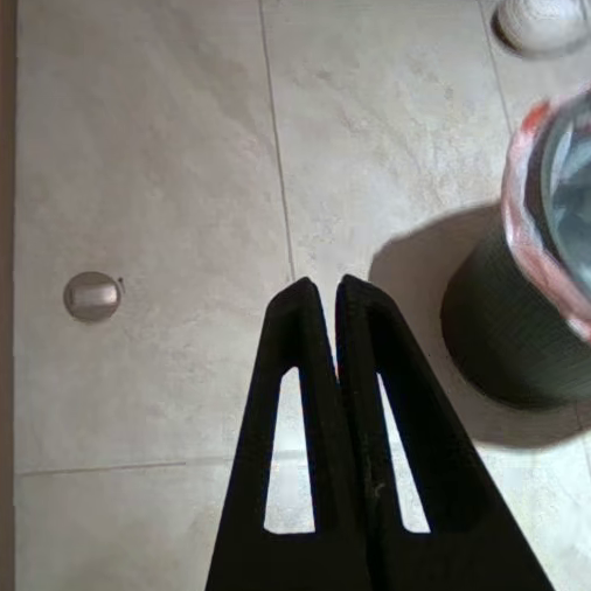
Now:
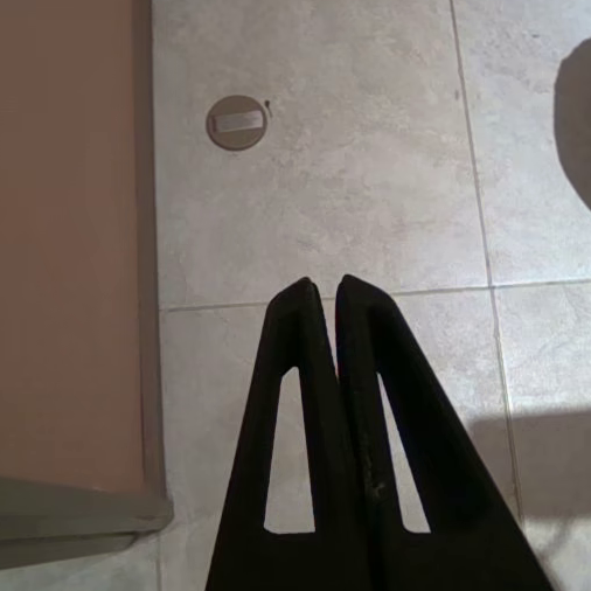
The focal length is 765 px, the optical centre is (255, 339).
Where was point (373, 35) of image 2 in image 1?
[216, 223]
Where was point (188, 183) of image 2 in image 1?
[45, 352]
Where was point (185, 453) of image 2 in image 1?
out of view
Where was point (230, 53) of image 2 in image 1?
[88, 230]
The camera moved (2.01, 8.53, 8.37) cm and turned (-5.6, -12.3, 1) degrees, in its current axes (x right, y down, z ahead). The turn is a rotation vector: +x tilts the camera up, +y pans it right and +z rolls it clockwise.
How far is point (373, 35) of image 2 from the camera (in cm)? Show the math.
Same point in image 1: (216, 223)
Lens distortion: small
With the camera's turn undone = (216, 223) rotated by (5.6, 12.3, -1) degrees = (380, 142)
Disparity in y = 142 − 35 = 107 px
Pixels from centre = 142 − 339 = -197 px
Depth = (focal length × move down − pixels from centre × move ahead) / disparity = (765 × 8.53 − (-197) × 8.37) / 107 = (6525.45 − (-1648.89)) / 107 = 8174.34 / 107 = 76.4 cm
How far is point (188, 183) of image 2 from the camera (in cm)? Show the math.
Same point in image 1: (45, 352)
Lens distortion: small
With the camera's turn undone = (45, 352) rotated by (5.6, 12.3, -1) degrees = (214, 280)
Disparity in y = 280 − 183 = 97 px
Pixels from centre = 280 − 339 = -59 px
Depth = (focal length × move down − pixels from centre × move ahead) / disparity = (765 × 8.53 − (-59) × 8.37) / 97 = (6525.45 − (-493.83)) / 97 = 7019.28 / 97 = 72.4 cm
